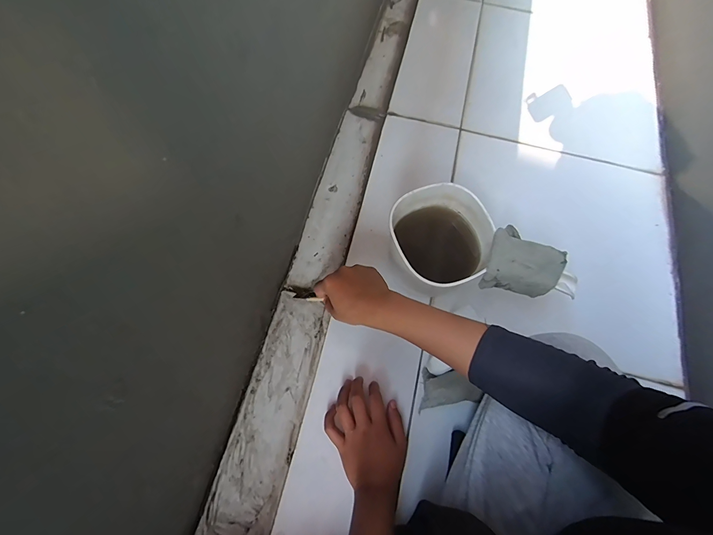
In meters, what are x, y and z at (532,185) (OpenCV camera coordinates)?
(0.326, -0.152, 0.639)

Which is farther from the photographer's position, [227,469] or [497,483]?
[227,469]

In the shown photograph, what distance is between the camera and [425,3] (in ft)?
2.609

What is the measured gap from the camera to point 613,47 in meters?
0.924

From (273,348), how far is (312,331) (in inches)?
2.56

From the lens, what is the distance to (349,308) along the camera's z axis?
1.402 ft

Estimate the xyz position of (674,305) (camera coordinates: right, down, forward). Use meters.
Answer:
(0.528, 0.063, 0.573)

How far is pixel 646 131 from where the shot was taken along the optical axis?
695 mm

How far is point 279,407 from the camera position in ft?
1.641

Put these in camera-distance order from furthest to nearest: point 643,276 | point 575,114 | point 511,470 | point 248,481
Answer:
point 575,114, point 643,276, point 248,481, point 511,470

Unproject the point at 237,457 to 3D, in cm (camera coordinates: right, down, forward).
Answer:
(-16.3, 26.1, 47.5)

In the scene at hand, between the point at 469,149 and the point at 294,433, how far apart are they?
581 mm

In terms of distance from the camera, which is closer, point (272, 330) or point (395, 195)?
point (272, 330)

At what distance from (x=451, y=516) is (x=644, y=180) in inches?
27.06

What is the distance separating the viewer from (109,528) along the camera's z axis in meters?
0.304

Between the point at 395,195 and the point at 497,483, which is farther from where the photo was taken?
the point at 395,195

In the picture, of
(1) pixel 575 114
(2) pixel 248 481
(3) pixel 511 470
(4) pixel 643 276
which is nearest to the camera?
(3) pixel 511 470

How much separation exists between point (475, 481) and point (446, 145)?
0.552 metres

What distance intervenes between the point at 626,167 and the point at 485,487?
65.6 centimetres

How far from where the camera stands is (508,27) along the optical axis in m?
0.743

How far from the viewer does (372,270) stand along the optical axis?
45.8cm

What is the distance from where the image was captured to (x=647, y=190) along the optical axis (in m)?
0.648

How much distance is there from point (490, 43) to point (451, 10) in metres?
0.138
